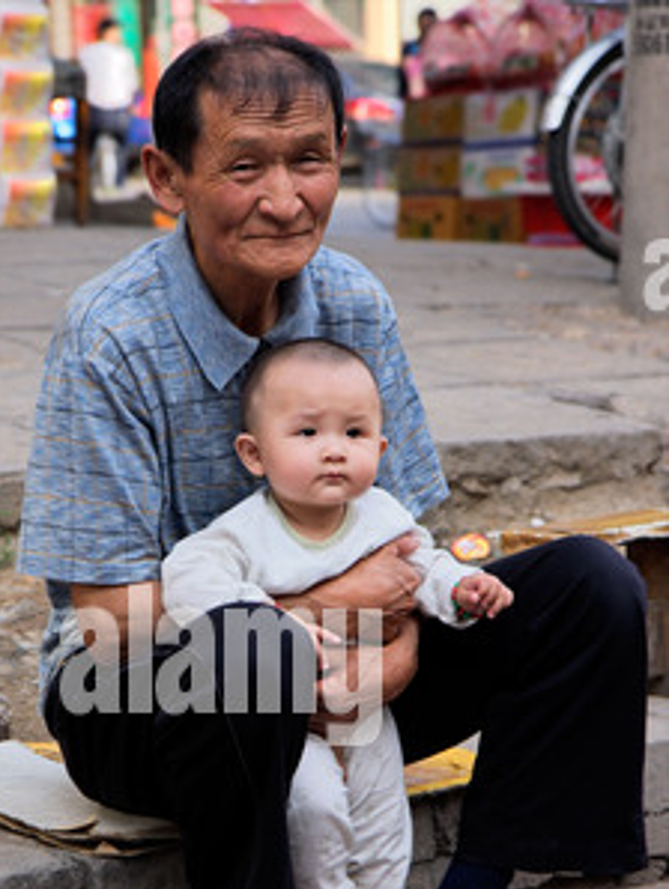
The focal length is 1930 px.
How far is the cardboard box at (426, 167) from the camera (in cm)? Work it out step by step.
Endpoints: (398, 170), (460, 170)
True size ≈ 31.8 cm
Size in the image = 460 − 398 = 62 px
Depth = focal length × true size / size in the image = 1930 × 31.8 / 62 = 989.9 cm
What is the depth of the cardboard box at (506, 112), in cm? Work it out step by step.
Endpoints: (462, 118), (540, 112)
True size ≈ 38.1 cm
Size in the image = √((540 − 462)² + (118 − 112)²) = 78 px
Depth = focal length × true size / size in the image = 1930 × 38.1 / 78 = 942.7 cm
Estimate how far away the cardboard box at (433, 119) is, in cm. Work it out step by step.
Endpoints: (402, 119), (464, 119)
True size ≈ 31.1 cm
Size in the image = 464 − 402 = 62 px
Depth = focal length × true size / size in the image = 1930 × 31.1 / 62 = 968.1 cm
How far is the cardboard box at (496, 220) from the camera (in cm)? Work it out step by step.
Endpoints: (459, 221), (525, 221)
True size ≈ 32.7 cm
Size in the image = 525 − 459 = 66 px
Depth = focal length × true size / size in the image = 1930 × 32.7 / 66 = 956.2 cm
